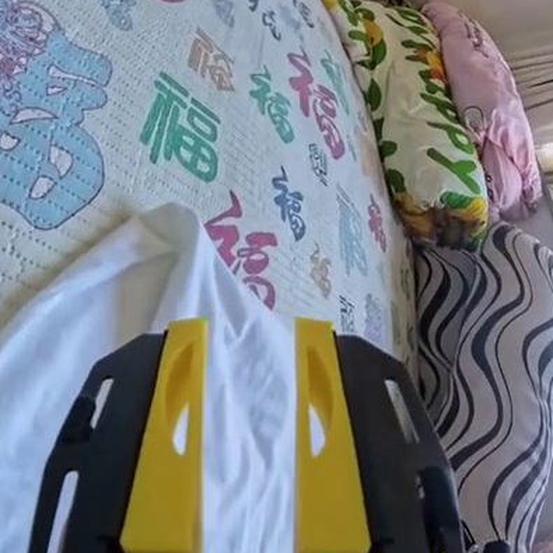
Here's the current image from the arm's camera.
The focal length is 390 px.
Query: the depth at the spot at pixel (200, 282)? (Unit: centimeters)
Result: The camera is 29.5 centimeters from the spot at pixel (200, 282).
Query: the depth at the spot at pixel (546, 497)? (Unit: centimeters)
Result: The camera is 90.1 centimeters from the spot at pixel (546, 497).
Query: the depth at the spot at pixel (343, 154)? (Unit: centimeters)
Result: The camera is 73.4 centimeters from the spot at pixel (343, 154).
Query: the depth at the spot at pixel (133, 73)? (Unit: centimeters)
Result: The camera is 30.4 centimeters from the spot at pixel (133, 73).
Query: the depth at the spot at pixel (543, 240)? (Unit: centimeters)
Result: The camera is 129.2 centimeters from the spot at pixel (543, 240).
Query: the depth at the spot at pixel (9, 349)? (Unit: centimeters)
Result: The camera is 17.2 centimeters from the spot at pixel (9, 349).
